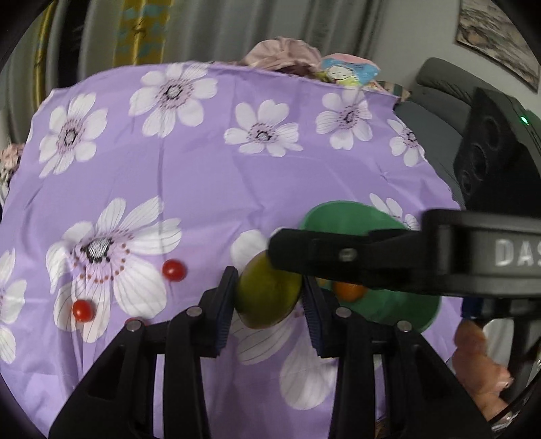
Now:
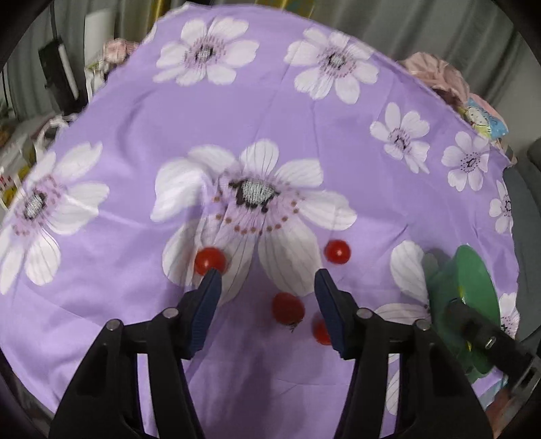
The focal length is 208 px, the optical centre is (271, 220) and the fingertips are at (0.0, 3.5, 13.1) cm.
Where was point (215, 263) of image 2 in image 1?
[84, 310]
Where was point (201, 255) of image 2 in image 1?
[74, 307]
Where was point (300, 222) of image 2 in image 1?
[135, 258]
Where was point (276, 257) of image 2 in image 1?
[127, 292]
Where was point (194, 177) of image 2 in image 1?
[61, 253]
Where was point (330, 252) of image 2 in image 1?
[164, 273]
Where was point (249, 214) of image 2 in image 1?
[99, 266]
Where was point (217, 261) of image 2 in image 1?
[85, 308]
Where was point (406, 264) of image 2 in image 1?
[251, 253]
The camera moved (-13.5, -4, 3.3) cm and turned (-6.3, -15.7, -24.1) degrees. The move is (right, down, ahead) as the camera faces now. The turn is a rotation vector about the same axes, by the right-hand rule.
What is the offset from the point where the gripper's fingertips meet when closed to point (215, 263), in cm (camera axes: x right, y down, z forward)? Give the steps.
In image 1: (84, 310)
Lens distortion: too large to triangulate
Estimated depth: about 16.6 cm
Right of the camera = (x - centre x) * depth / focal length = (215 - 271) * 16.6 / 208 = -4.5 cm
Down from the camera = (y - centre y) * depth / focal length = (263 - 220) * 16.6 / 208 = 3.4 cm
Offset = (right, down, depth) - fingertips = (-4.5, 3.4, 16.6) - (0.0, 3.5, 13.1) = (-4.5, -0.1, 3.5) cm
Between the fingers? no
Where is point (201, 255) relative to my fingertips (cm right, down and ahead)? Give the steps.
In image 1: (74, 307)
Lens distortion: too large to triangulate
Estimated depth: about 16.4 cm
Right of the camera: about -5.8 cm
Down from the camera: about 2.8 cm
Offset = (right, down, depth) - fingertips = (-5.8, 2.8, 16.4) - (0.0, 3.5, 13.1) = (-5.8, -0.7, 3.3) cm
Between the fingers? no
